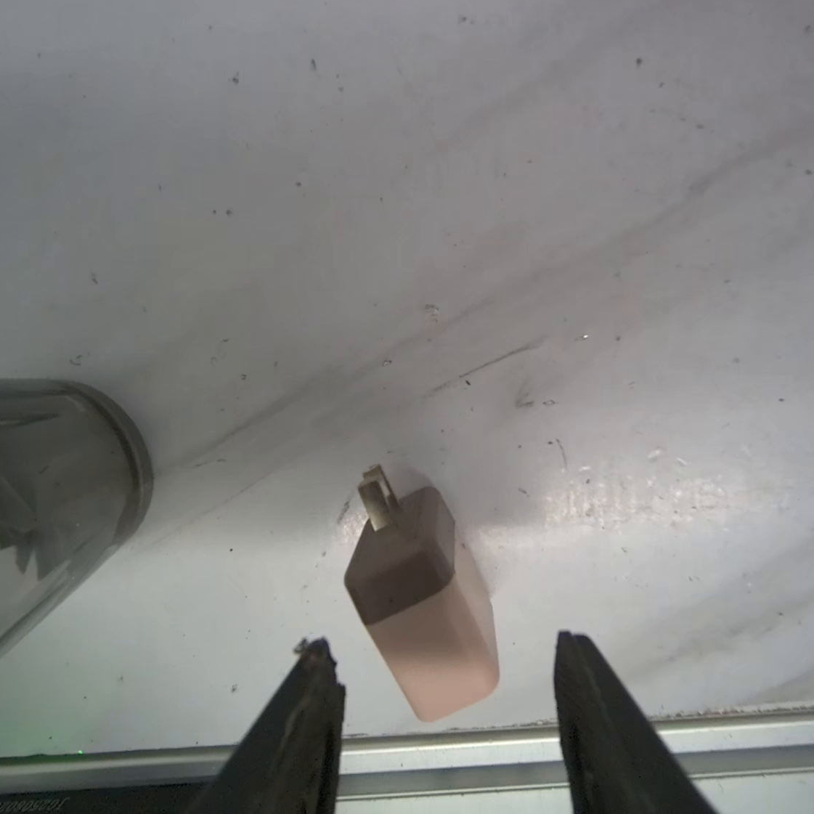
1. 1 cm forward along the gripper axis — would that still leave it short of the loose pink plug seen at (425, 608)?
yes
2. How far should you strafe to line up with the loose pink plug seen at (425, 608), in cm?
left 0.2 cm
